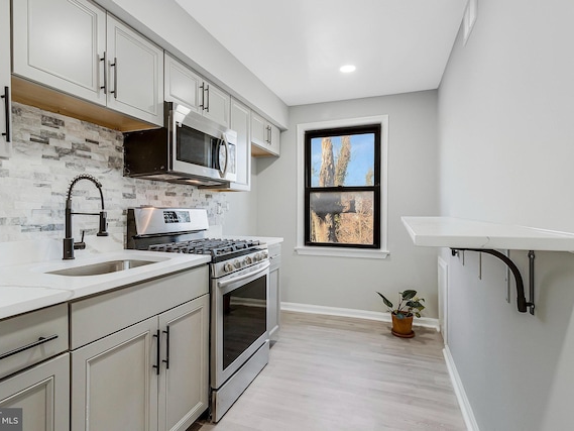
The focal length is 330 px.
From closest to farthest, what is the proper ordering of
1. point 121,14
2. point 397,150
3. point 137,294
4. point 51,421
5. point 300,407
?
point 51,421 → point 137,294 → point 121,14 → point 300,407 → point 397,150

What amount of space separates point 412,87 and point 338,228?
1.70m

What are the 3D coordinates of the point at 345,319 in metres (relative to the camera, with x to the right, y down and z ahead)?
(0.65, 1.17, 3.70)

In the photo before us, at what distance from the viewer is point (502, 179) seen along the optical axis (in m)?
1.44

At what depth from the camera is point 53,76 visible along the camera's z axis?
1342mm

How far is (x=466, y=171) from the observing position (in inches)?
83.4

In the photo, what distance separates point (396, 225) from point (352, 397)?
1.98 metres

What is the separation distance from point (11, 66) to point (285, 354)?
2591 mm

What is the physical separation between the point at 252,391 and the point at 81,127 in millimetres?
1978

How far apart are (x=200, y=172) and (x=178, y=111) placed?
1.39 feet

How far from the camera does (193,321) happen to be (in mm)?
1749

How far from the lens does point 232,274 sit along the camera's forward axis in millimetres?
2051

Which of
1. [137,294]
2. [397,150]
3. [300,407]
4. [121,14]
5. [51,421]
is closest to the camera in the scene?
[51,421]

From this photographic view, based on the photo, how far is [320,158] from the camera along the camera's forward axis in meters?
4.00

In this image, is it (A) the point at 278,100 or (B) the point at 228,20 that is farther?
(A) the point at 278,100

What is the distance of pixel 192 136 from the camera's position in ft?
7.13

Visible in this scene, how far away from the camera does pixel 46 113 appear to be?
5.31ft

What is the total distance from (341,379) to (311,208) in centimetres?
206

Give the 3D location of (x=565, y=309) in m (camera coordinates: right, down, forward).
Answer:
(0.74, 0.25, 0.90)

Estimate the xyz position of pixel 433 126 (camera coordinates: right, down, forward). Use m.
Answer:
(1.53, -0.93, 3.49)

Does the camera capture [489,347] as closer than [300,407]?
Yes

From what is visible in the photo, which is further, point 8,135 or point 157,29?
point 157,29

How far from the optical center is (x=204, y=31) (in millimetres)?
2267
